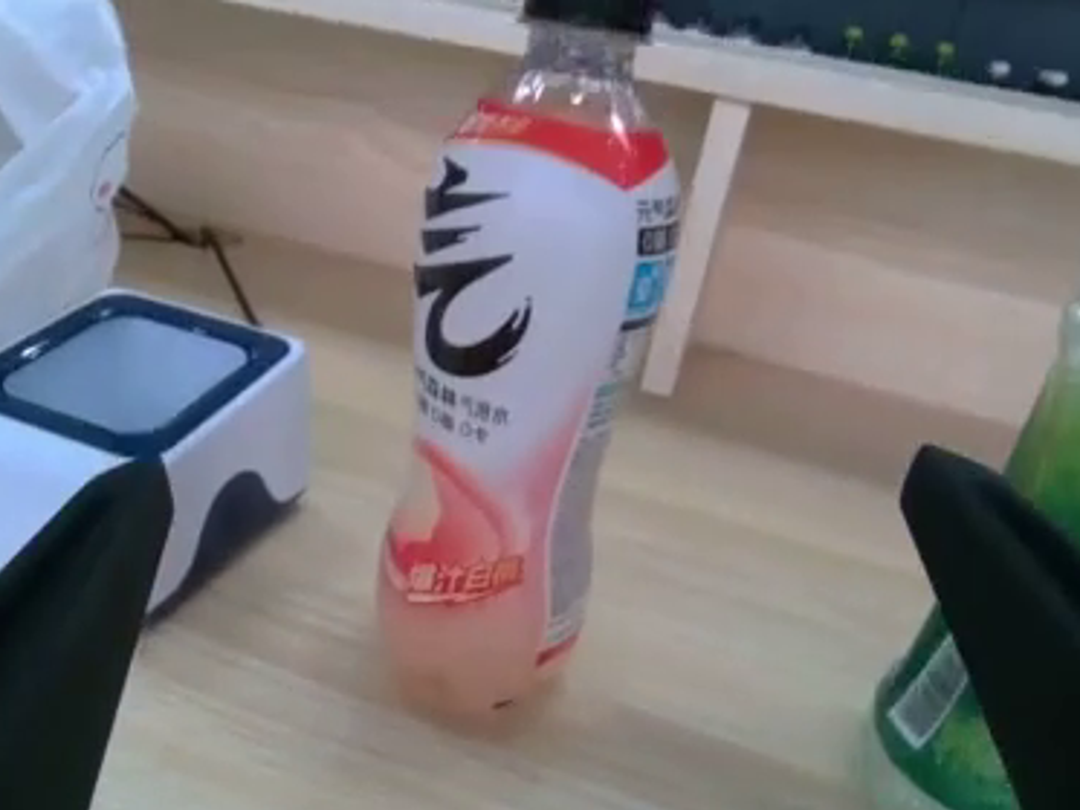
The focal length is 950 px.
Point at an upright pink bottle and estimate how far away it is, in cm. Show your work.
Location: (522, 435)
Opposite edges: (416, 343), (631, 371)
Span in the image = sqrt((631 - 416)^2 + (371 - 343)^2) = 217 px
Actual span: about 5.6 cm
Distance from the camera = focal length * actual span / span in the image = 950 * 5.6 / 217 = 24.5 cm
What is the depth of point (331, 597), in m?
0.35
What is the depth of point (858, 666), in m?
0.36
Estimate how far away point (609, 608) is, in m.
0.37
